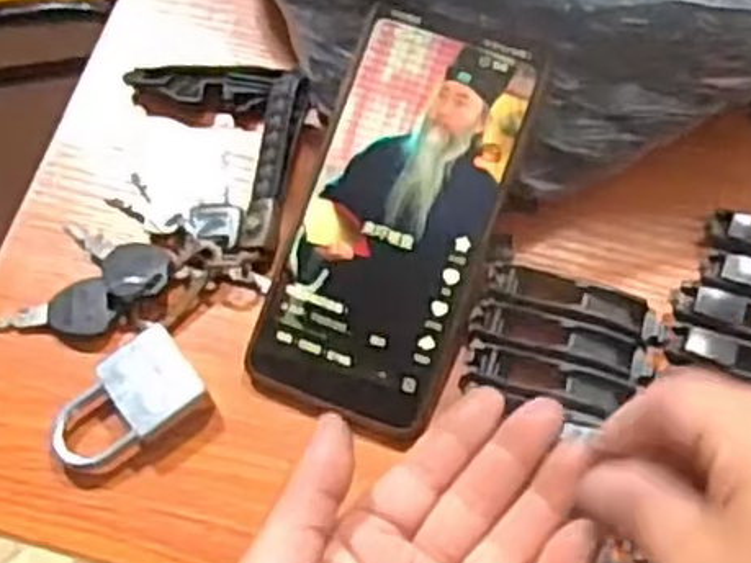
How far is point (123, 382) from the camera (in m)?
0.411
